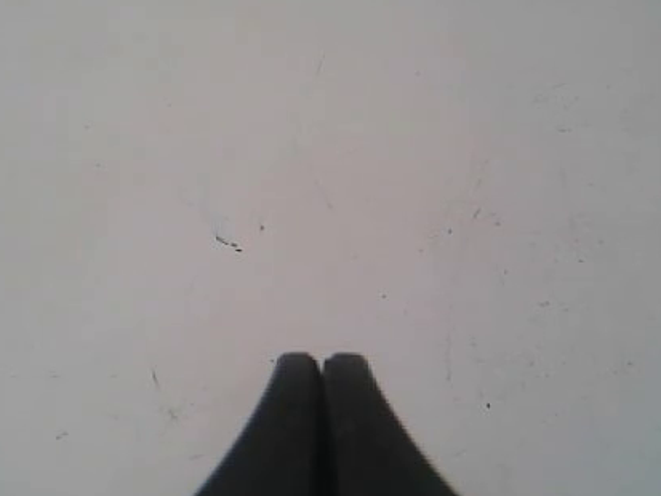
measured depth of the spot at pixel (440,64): 16.5 inches
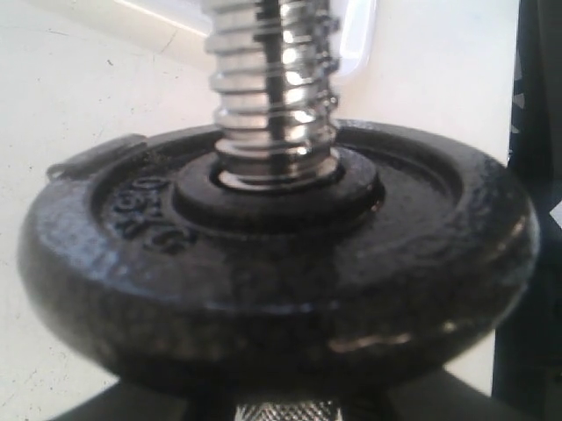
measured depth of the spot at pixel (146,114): 8.3 inches
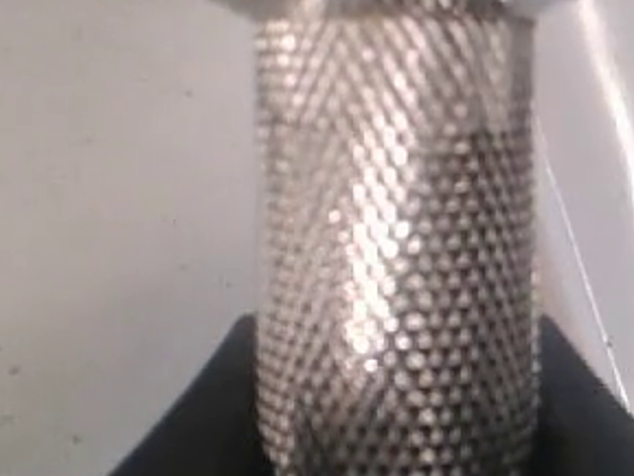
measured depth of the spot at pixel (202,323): 6.5 inches
